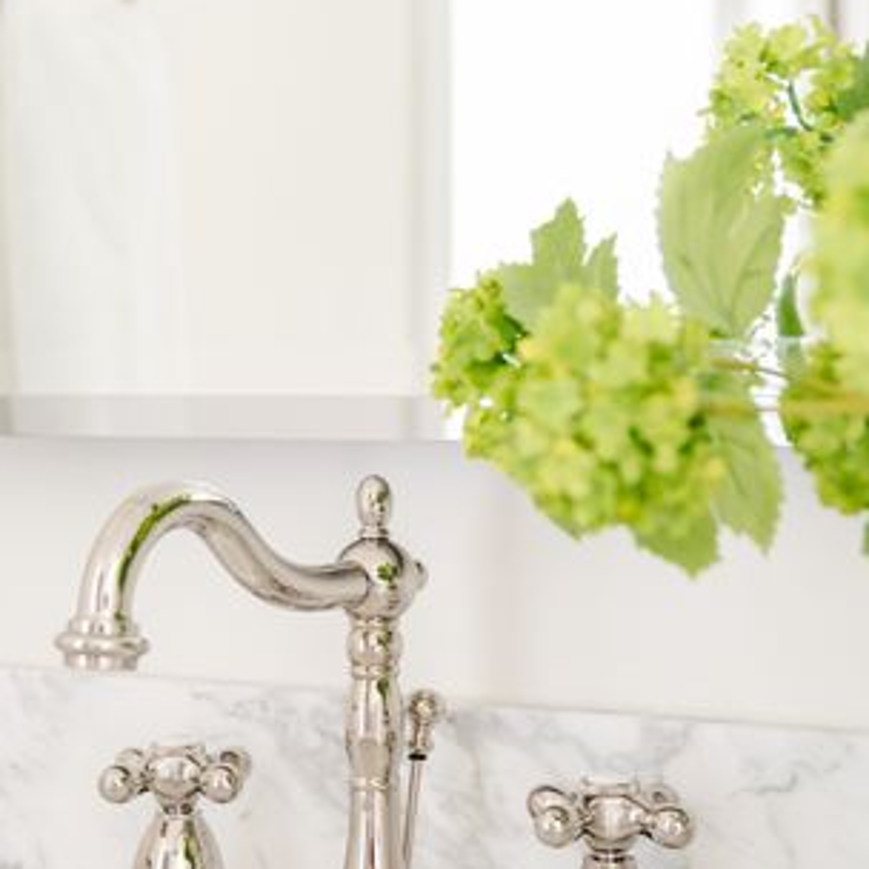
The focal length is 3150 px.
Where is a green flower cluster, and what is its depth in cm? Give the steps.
Position in the image: (596, 410)
Opposite edges: (447, 307), (716, 498)
Size in pixels = sqrt((716 - 447)**2 + (498 - 307)**2) = 330 px
Real size ~ 10.7 cm
Distance from the camera = focal length * real size / size in pixels = 3150 * 10.7 / 330 = 102.1 cm
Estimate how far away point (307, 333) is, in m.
1.443
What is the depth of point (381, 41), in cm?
142.6
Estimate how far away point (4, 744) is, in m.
1.537
